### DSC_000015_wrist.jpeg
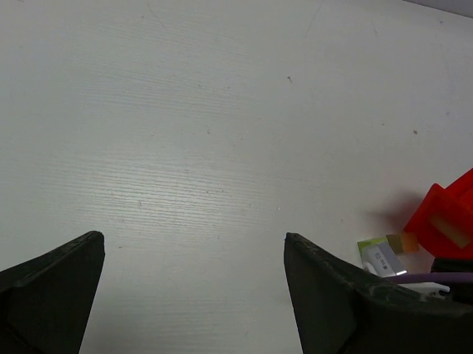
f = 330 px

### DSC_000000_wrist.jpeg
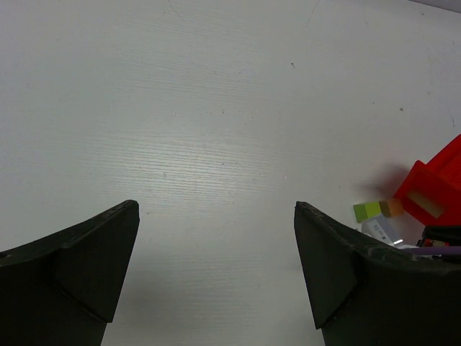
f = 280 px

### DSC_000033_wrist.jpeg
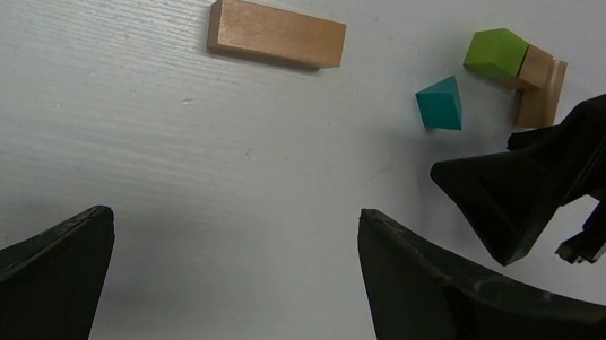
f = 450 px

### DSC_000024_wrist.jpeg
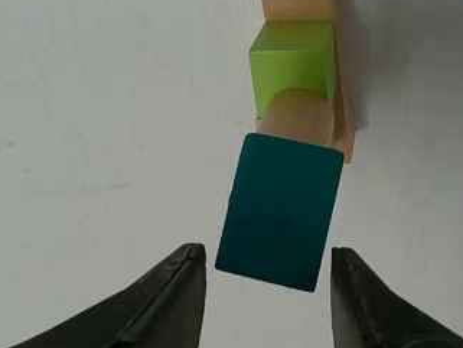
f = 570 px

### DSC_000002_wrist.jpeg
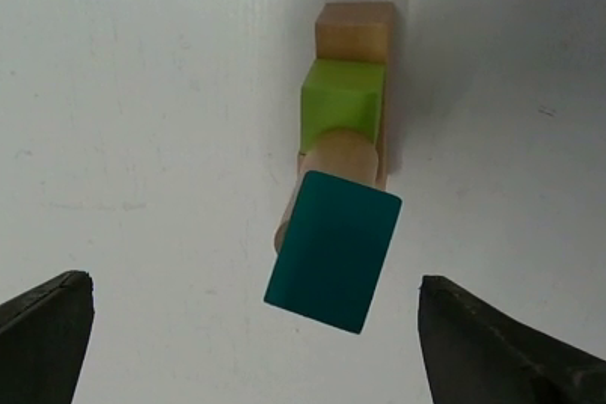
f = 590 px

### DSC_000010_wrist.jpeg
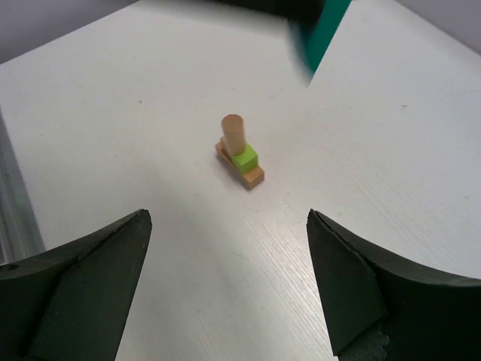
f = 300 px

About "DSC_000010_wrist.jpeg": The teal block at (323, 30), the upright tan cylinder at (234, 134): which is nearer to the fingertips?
That would be the teal block.
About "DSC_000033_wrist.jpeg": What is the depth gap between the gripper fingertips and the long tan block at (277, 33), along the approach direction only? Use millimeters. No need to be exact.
130 mm ahead.
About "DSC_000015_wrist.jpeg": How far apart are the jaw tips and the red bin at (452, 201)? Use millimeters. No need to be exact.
Distance is 329 mm.
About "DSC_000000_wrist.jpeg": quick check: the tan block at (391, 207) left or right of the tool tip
Hmm, right.
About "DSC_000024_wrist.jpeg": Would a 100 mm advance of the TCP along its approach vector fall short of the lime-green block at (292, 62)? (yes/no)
no
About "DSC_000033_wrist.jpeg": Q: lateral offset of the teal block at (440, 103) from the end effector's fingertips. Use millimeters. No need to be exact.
It comes to 131 mm right.
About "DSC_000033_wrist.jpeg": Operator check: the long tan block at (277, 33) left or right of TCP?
right
